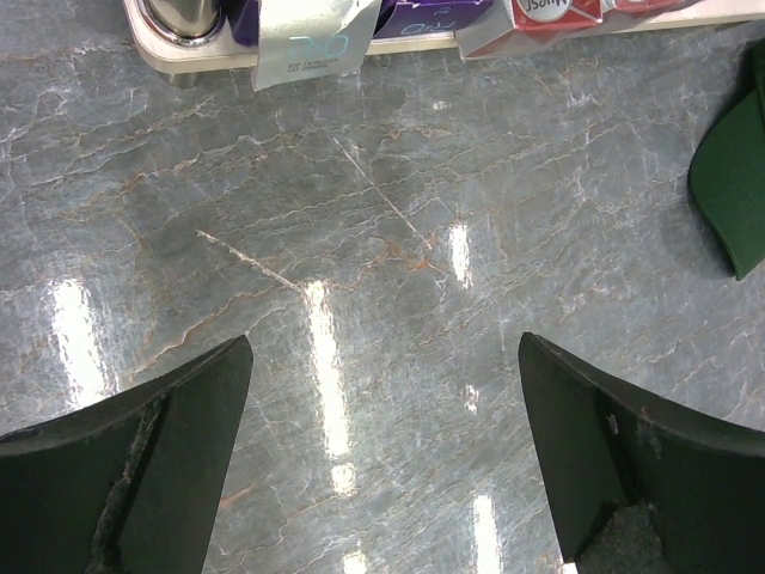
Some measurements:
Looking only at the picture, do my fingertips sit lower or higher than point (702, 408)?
higher

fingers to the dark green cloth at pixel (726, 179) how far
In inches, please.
16.1 inches

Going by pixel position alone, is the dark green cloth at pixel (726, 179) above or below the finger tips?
above

